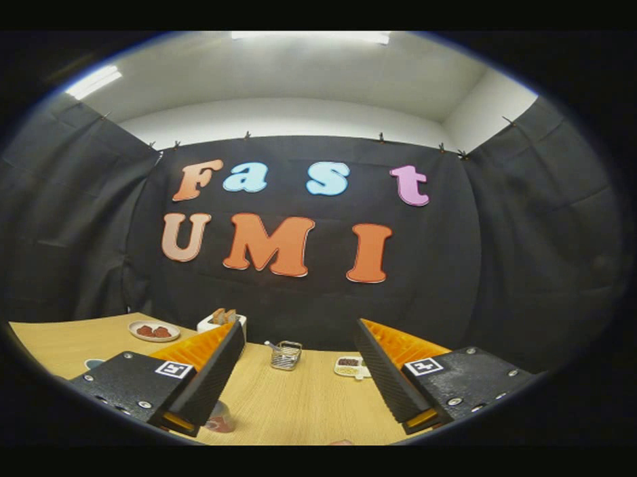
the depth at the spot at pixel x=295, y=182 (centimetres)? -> 93.8 cm.
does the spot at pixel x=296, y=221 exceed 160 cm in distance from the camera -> No.
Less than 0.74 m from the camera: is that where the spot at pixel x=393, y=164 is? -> No.
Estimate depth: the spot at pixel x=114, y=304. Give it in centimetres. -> 68.1 cm.
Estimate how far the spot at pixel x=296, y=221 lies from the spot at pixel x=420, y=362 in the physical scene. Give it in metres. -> 0.843 m.
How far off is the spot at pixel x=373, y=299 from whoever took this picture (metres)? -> 0.834 m.
